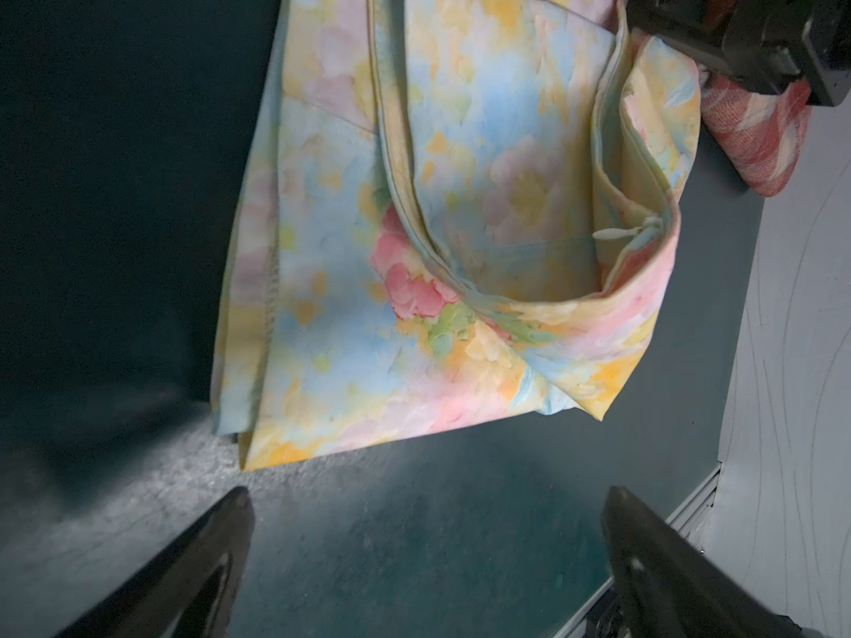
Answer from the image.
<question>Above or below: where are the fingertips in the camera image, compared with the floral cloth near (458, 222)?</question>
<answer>Below</answer>
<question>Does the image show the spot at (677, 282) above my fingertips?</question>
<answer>Yes</answer>
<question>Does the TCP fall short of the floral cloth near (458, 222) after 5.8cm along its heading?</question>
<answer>Yes</answer>
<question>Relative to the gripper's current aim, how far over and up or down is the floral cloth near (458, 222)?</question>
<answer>Right by 1.2cm and up by 5.3cm</answer>
